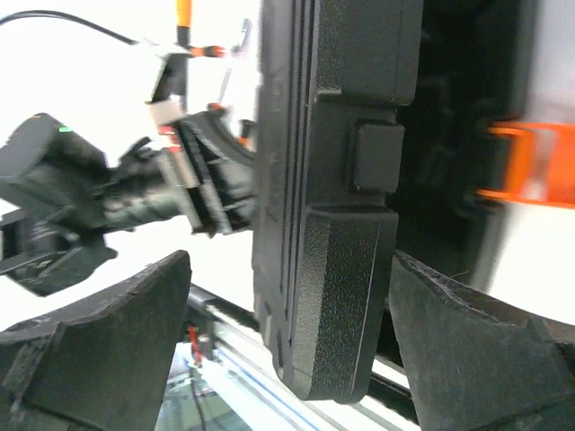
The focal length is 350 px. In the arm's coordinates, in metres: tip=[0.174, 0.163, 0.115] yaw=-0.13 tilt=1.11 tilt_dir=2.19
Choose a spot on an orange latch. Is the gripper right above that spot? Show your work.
Orange latch: pixel (530, 162)
Going straight down, the gripper lands at: (287, 254)
Gap right in the image ≈ 0.054 m
Gap up in the image ≈ 0.039 m
Image right, in the arm's axes = (cos(yaw), sin(yaw)) = (cos(-0.13), sin(-0.13)) = (0.992, -0.130)
Image up, in the arm's axes = (-sin(yaw), cos(yaw)) = (0.130, 0.992)
Move = gap right · image right + gap up · image up = 0.054 · (0.992, -0.130) + 0.039 · (0.130, 0.992) = (0.059, 0.032) m
Target = tip + move = (0.174, 0.163) + (0.059, 0.032) = (0.233, 0.195) m
Length of the move = √(0.059² + 0.032²) = 0.067 m
Lined up (within 0.02 m)? 0.067 ≥ 0.02, so no
